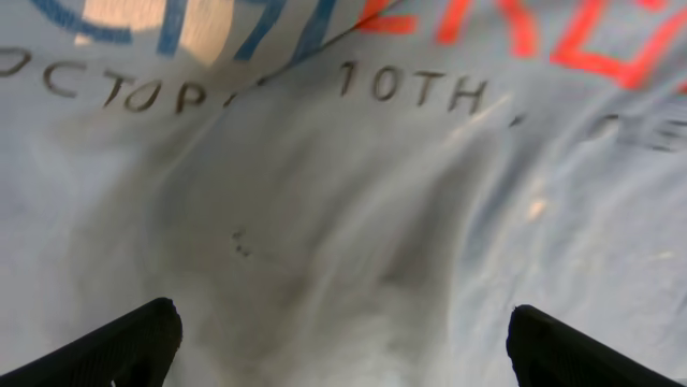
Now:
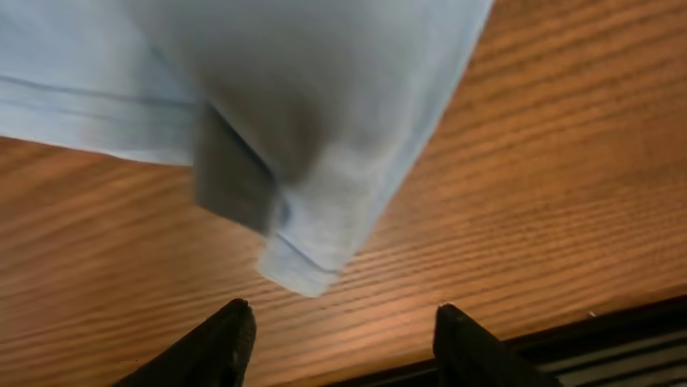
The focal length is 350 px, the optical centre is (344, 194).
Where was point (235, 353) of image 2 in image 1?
on the gripper
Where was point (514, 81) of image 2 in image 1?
out of view
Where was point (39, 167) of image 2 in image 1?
out of view
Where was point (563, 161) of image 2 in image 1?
out of view
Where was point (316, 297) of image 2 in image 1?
out of view
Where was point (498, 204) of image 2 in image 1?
out of view
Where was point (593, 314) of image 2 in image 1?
out of view
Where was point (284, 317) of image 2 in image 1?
out of view
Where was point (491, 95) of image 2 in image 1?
out of view
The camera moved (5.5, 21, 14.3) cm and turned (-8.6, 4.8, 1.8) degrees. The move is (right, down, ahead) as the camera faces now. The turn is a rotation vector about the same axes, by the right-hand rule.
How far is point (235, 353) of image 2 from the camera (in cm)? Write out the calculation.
In image 1: it moves with the camera, so can't triangulate
Estimated depth ≈ 8.3 cm
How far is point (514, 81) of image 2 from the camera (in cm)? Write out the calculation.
In image 1: out of view, so can't triangulate
Estimated depth ≈ 12.7 cm
